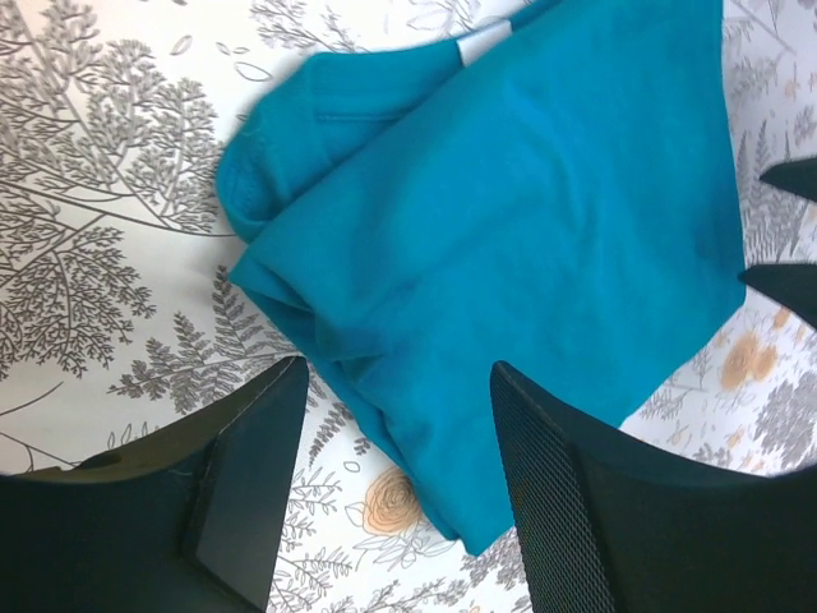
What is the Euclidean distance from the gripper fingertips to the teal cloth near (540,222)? 9.3 cm
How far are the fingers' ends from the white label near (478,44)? 12.8 cm
